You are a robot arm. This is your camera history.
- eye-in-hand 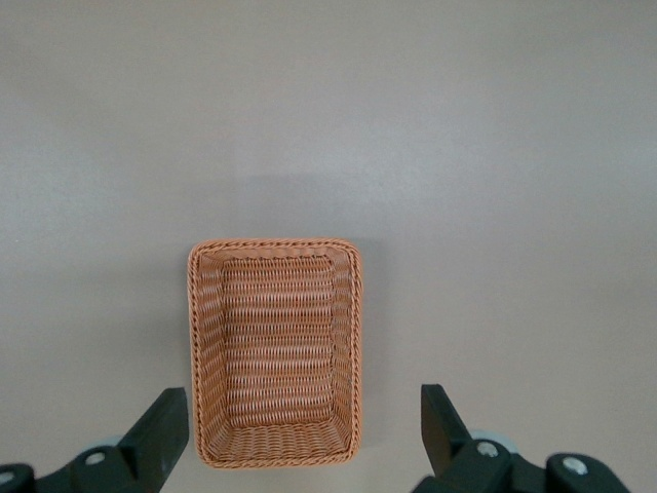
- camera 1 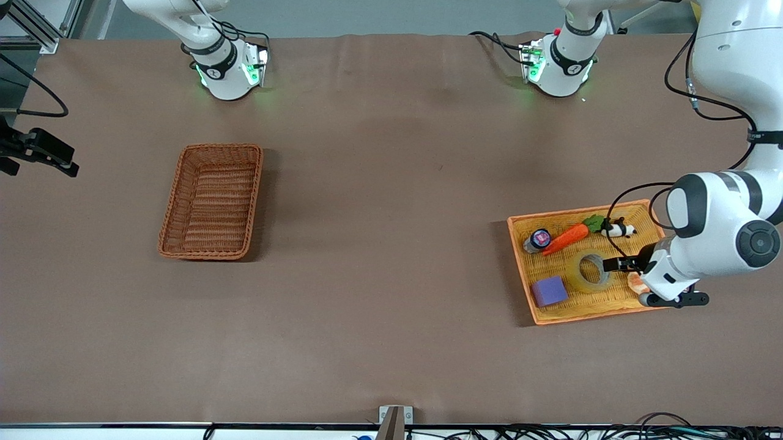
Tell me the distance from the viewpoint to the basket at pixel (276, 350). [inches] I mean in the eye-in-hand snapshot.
24.8
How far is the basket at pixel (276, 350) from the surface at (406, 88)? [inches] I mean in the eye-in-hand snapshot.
17.8
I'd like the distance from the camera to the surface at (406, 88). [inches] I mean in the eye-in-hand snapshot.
23.7
